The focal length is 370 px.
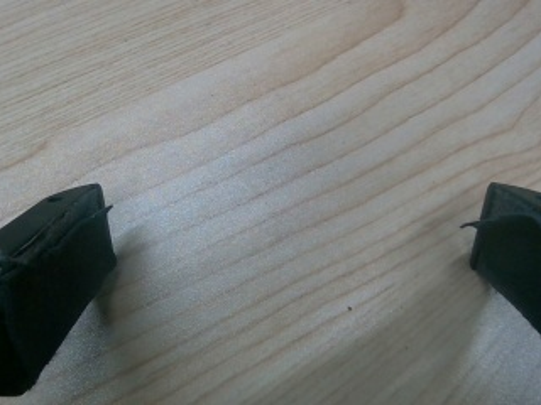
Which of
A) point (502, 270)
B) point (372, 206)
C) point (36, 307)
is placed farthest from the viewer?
point (372, 206)

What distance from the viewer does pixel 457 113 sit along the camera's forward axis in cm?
11.5

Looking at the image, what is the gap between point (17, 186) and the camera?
0.100 meters

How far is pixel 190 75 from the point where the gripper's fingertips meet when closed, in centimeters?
5.4

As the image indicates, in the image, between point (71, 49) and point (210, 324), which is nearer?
point (210, 324)

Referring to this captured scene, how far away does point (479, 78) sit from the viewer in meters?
0.121

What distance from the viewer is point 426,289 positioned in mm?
95

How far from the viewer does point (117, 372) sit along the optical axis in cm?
8.5

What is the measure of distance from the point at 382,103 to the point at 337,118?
16 mm

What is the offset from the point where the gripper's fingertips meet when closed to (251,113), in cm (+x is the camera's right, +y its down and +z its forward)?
(-1.4, -2.9, 0.0)

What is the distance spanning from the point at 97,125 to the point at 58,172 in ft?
0.059

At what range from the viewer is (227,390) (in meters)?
0.085

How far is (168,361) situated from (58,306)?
0.107 feet

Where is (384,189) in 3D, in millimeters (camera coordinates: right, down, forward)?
(32, -4, 105)

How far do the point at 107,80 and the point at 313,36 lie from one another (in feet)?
0.227

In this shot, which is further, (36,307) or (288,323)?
(288,323)

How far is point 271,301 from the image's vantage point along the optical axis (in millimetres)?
93

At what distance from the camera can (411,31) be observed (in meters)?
0.127

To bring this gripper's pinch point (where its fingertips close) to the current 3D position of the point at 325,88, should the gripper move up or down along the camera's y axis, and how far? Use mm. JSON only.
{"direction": "up", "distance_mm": 38}

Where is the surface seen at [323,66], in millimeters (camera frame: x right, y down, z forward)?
(17, -44, 120)

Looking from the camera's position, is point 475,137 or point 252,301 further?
point 475,137

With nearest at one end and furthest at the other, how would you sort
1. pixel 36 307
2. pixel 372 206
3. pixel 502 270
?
pixel 36 307
pixel 502 270
pixel 372 206

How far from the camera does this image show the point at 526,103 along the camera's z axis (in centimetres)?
11.8

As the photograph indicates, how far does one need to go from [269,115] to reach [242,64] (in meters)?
0.021

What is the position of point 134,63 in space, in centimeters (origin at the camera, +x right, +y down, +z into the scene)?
(-4.4, -4.5, 11.7)

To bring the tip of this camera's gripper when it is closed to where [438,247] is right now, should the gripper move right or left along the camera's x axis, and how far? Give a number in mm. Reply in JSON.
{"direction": "right", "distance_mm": 38}

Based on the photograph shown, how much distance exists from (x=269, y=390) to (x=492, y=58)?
12.5 centimetres
